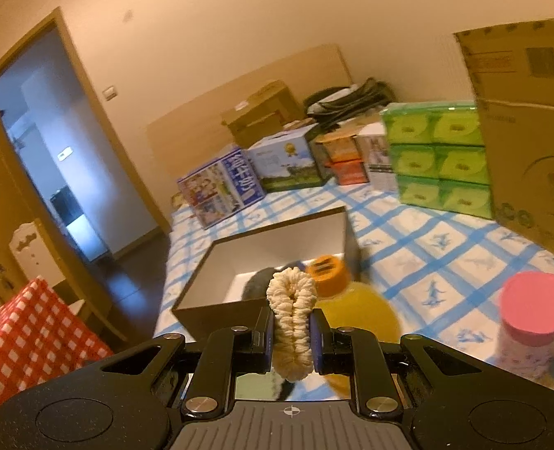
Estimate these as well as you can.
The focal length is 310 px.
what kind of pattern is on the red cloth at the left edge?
a small check pattern

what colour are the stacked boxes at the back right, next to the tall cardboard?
they're green.

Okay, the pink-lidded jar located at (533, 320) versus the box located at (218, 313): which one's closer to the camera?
the pink-lidded jar

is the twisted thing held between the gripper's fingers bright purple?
no, the twisted thing in the gripper is cream or beige.

